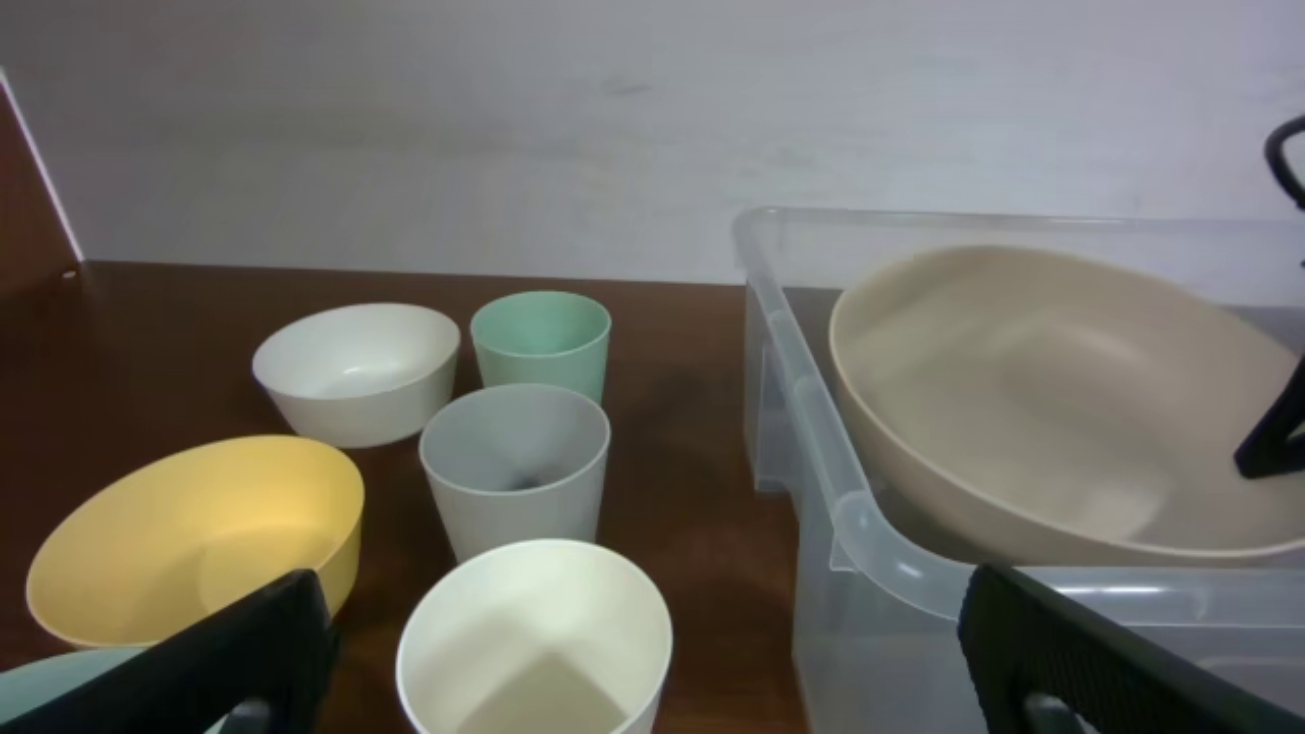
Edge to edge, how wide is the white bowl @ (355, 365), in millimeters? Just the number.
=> 112
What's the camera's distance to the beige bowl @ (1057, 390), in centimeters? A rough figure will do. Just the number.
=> 35
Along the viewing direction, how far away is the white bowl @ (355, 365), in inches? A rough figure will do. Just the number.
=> 18
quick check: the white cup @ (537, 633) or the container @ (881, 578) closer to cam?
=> container
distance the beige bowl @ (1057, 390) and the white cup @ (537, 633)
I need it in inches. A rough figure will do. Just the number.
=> 12
